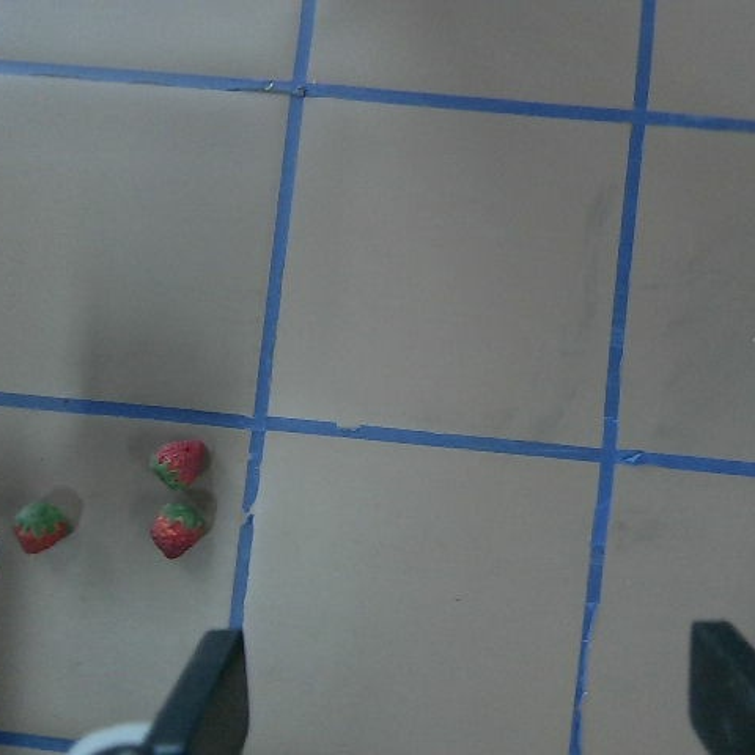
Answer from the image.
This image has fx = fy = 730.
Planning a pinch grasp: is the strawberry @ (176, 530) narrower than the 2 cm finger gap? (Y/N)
N.
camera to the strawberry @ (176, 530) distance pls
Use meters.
Around 0.479 m.
